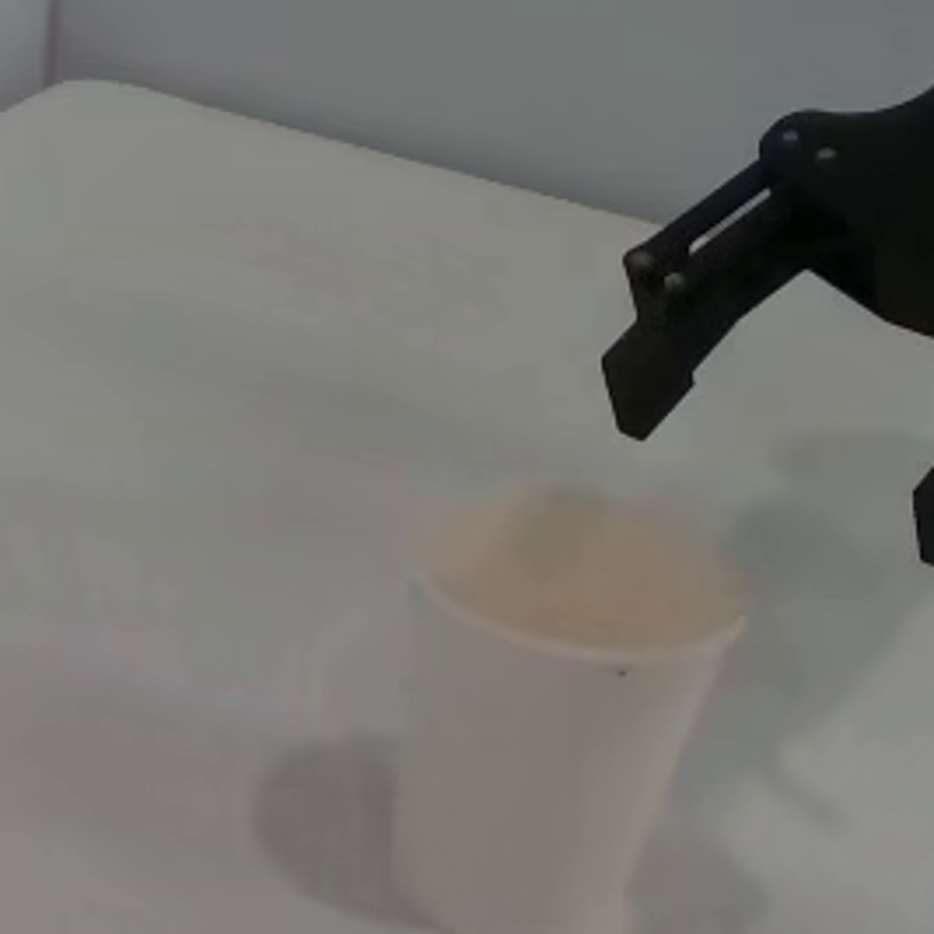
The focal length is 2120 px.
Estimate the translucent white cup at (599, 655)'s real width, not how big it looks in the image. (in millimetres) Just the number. 58
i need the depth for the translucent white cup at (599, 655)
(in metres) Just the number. 0.414
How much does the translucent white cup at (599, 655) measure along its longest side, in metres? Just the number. 0.098
